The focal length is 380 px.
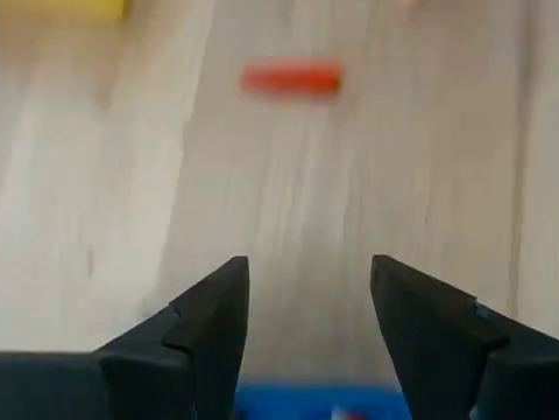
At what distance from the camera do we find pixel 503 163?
0.714ft

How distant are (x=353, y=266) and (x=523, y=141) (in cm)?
12.6

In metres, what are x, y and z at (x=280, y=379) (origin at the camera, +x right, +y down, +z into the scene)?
(0.000, 0.086, 0.190)

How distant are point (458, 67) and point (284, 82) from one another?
0.11m

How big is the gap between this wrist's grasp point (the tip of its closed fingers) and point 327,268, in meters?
0.09

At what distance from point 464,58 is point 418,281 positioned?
194 millimetres

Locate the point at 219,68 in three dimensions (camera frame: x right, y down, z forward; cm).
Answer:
(-3.5, -8.2, 21.9)

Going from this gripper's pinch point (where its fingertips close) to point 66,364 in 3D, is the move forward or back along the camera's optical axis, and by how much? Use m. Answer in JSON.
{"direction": "back", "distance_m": 0.076}

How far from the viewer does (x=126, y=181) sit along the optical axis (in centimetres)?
20.4

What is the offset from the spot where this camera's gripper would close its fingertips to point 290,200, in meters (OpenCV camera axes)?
(-0.003, -0.025, 0.098)

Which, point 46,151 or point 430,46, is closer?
point 46,151

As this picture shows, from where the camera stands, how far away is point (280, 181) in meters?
0.21

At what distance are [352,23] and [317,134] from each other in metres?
0.07

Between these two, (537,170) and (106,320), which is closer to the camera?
(106,320)

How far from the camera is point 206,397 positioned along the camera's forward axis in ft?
0.21

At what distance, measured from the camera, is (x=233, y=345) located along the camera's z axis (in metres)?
0.08

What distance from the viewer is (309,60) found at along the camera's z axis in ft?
0.73

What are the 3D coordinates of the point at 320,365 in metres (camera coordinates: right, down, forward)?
(0.021, 0.080, 0.192)

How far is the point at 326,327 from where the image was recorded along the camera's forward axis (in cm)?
19.6

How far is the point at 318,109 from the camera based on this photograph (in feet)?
0.71

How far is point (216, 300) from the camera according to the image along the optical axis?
0.07 meters

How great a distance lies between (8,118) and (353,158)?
0.19 metres

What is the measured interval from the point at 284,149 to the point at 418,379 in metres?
0.15

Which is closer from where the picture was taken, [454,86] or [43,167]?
[43,167]

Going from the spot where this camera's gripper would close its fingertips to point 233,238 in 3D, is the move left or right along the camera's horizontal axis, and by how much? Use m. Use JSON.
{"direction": "left", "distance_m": 0.034}
